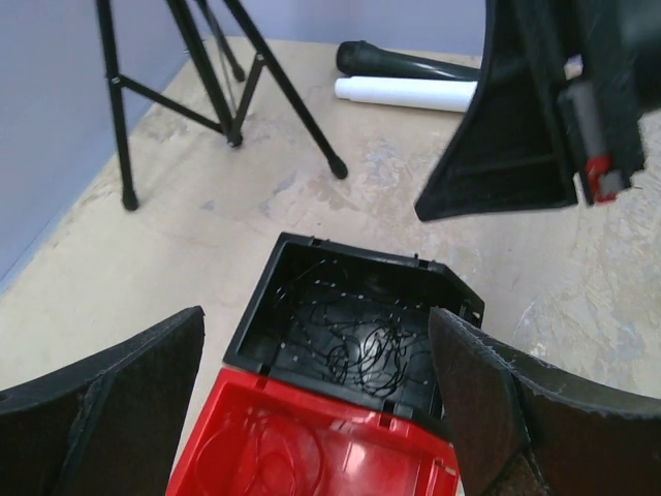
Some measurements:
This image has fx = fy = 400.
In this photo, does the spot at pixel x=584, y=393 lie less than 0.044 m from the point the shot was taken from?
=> no
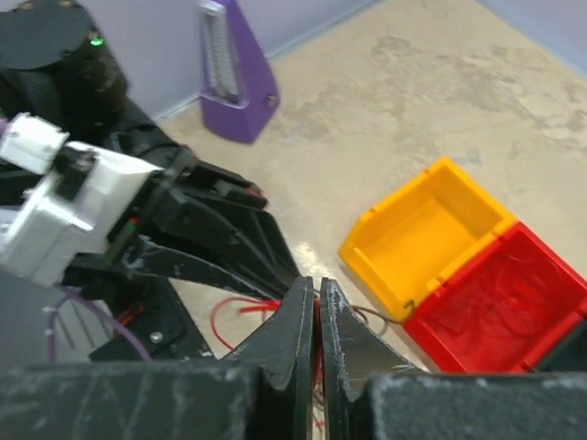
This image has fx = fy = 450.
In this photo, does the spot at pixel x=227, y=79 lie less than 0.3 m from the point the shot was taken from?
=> no
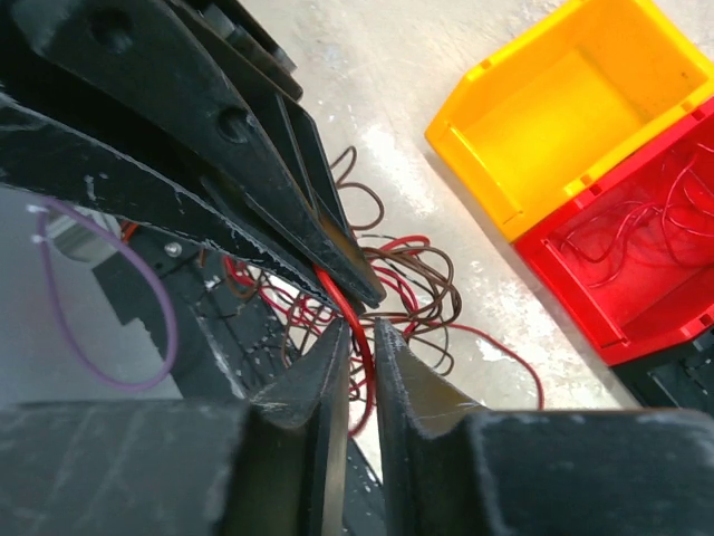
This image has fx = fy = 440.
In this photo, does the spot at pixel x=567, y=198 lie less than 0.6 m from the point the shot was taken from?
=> yes
